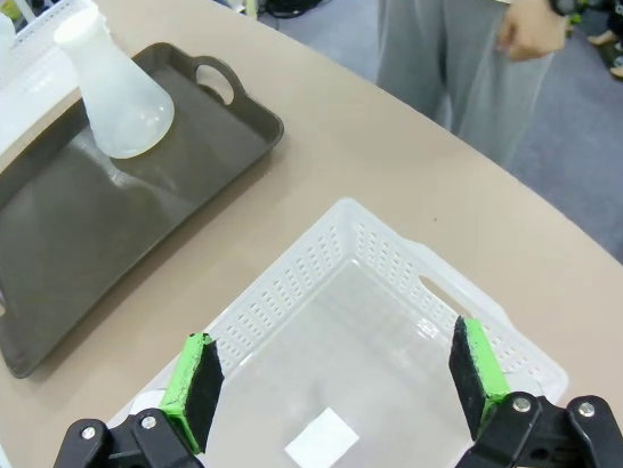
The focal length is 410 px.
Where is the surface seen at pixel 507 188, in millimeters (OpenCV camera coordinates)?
(195, -46, 382)

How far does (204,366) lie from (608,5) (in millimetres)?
2637

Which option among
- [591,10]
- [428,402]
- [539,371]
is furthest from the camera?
[591,10]

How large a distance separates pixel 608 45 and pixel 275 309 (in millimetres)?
2183

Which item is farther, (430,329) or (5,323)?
(5,323)

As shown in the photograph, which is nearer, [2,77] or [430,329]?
[430,329]

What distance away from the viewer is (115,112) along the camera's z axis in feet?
1.29

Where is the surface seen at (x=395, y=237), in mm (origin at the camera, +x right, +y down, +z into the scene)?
(60, 3, 291)

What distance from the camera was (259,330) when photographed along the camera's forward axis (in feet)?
1.08

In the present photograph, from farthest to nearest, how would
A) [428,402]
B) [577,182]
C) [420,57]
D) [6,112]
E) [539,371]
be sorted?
1. [577,182]
2. [420,57]
3. [6,112]
4. [428,402]
5. [539,371]

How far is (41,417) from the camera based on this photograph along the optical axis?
0.33 m

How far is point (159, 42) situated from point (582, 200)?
141.6cm

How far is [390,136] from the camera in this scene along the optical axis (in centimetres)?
42.6

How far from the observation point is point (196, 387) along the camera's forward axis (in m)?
0.11

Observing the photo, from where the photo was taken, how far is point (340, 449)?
29.8 centimetres

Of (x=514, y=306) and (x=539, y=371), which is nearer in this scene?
(x=539, y=371)

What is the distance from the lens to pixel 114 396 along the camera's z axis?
33.7 centimetres

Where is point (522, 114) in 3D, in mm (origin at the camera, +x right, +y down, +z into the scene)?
(404, -232, 707)

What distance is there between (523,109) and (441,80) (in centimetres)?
18.9

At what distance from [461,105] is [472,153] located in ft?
1.44

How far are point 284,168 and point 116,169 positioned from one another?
0.20m

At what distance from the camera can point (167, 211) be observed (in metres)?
0.41

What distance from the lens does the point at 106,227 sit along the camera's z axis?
41.4 cm
